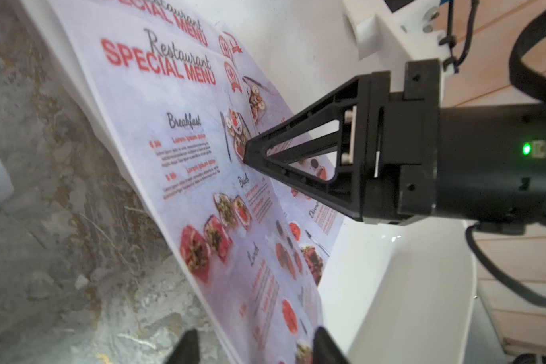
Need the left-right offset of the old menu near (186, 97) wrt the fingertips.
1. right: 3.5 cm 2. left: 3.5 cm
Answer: 2
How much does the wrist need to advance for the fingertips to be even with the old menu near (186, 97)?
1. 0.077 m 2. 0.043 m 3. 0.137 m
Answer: 1
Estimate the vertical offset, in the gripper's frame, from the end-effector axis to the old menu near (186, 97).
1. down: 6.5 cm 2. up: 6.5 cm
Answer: 2
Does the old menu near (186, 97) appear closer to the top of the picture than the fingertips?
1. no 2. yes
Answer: 2
